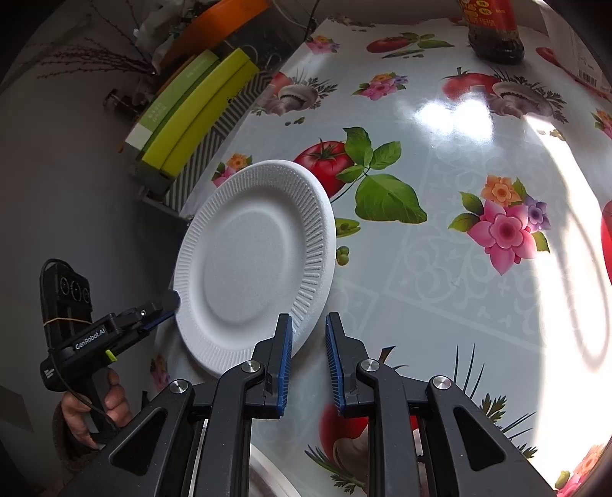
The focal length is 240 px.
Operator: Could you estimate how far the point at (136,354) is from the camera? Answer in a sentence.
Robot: From the lens, the point at (136,354) is about 0.790 m away.
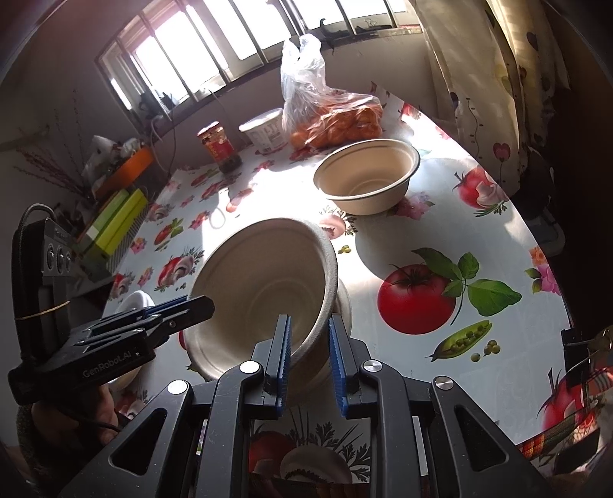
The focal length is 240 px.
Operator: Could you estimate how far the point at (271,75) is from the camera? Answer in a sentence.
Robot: From the lens, the point at (271,75) is about 0.551 m away.
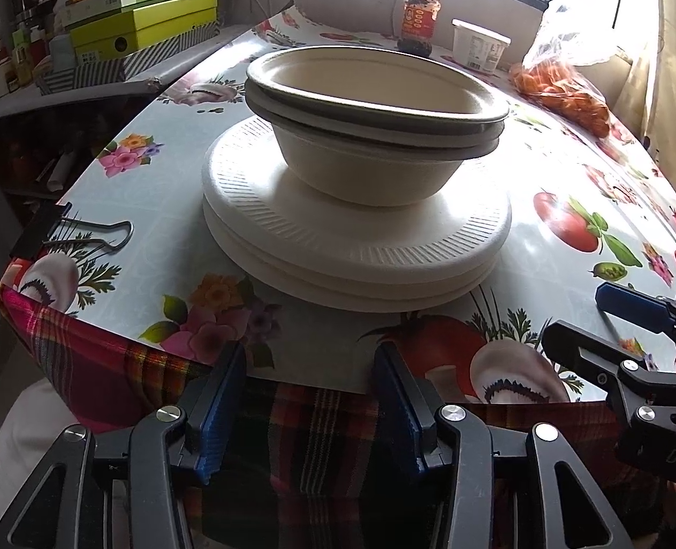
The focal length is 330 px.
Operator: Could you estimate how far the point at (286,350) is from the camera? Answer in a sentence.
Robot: From the lens, the point at (286,350) is about 0.128 m away.
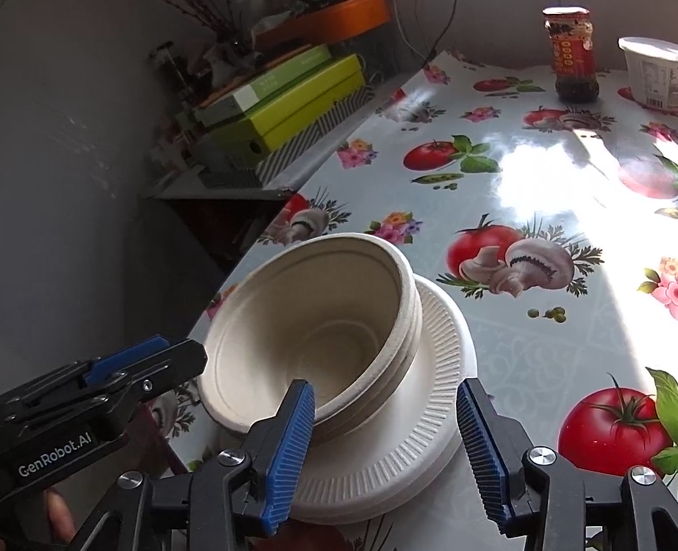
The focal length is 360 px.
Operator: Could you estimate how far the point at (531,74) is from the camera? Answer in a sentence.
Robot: From the lens, the point at (531,74) is about 0.483 m away.
